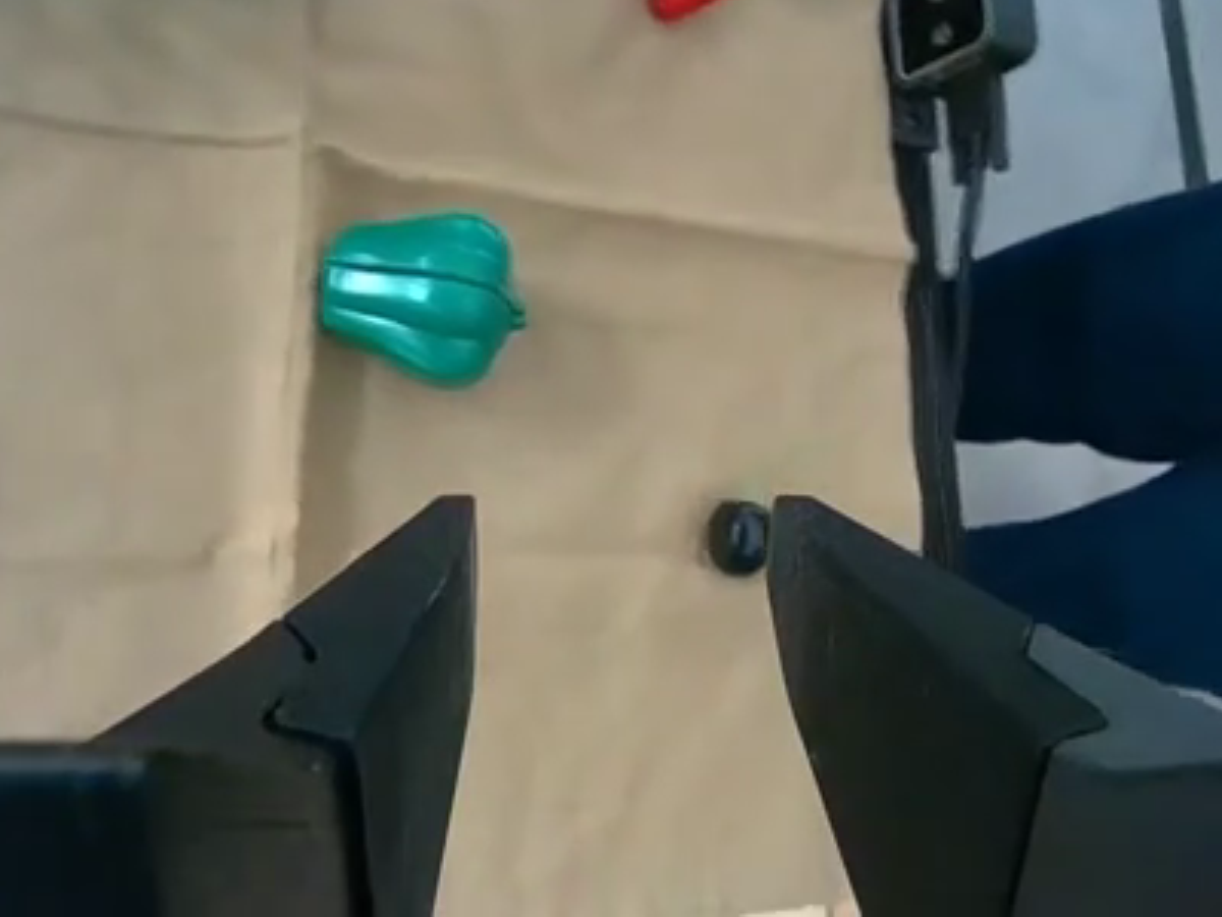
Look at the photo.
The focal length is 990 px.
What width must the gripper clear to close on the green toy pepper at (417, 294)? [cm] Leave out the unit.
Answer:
5.4
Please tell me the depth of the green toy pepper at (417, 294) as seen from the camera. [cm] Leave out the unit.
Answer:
27.2
